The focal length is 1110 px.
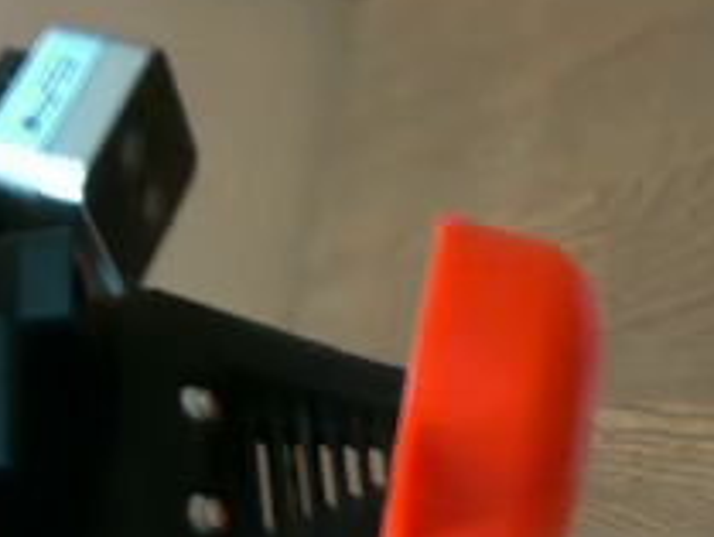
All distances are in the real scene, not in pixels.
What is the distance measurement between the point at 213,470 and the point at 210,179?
2.641 ft

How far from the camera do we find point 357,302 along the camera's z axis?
889mm

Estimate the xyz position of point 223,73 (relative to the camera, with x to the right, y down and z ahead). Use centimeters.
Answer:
(-10.6, -16.1, 99.4)

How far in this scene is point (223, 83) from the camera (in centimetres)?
99.5

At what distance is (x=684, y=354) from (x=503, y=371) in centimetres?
36.5

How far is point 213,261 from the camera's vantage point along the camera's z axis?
992 mm

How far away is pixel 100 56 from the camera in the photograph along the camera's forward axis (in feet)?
0.806

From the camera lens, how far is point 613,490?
0.525 metres

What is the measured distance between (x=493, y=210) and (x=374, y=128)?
25.4 cm

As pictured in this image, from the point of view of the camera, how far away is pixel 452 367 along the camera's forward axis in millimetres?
161

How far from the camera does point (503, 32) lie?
0.763 meters

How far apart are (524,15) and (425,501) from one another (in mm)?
624

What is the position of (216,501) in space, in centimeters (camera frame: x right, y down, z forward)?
(-2.4, 4.1, 19.7)

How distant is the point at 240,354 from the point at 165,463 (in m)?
0.024

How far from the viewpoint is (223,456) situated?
203 millimetres

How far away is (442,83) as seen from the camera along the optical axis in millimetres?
840

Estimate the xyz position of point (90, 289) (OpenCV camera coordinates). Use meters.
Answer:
(-0.044, 0.004, 0.199)
